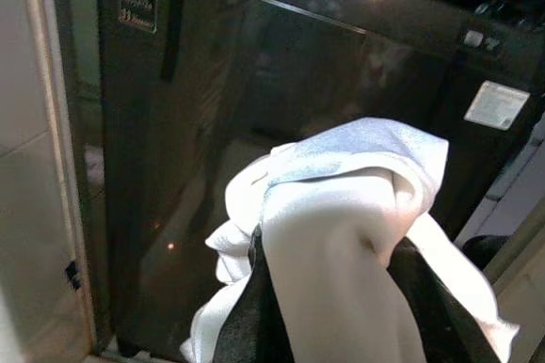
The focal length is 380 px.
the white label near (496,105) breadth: 59 mm
